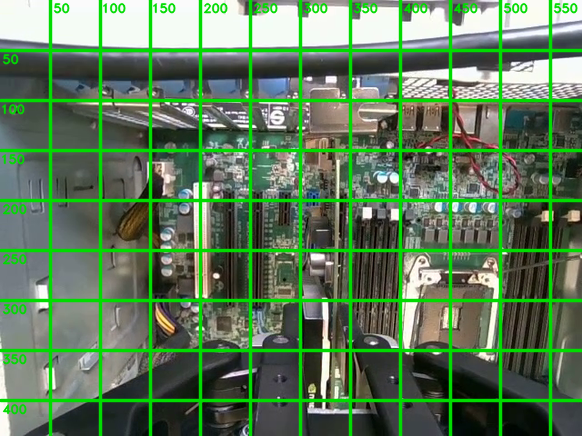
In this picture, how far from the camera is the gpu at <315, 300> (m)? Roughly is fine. 0.15
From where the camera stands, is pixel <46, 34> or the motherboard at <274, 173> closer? pixel <46, 34>
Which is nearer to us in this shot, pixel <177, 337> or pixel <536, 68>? pixel <536, 68>
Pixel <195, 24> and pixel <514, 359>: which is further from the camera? pixel <514, 359>
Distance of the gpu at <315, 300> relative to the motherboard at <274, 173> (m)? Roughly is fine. 0.14
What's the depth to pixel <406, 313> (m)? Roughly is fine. 0.28
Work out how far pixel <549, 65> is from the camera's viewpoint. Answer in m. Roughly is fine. 0.11
